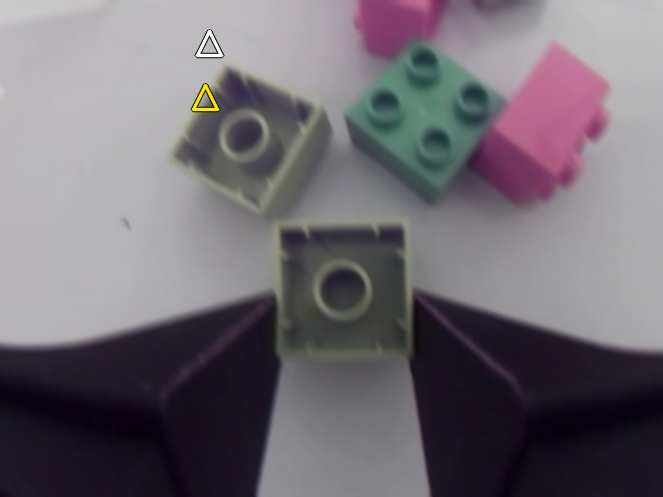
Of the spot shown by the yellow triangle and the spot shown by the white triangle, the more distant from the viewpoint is the spot shown by the white triangle.
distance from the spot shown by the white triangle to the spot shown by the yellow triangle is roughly 4.2 centimetres
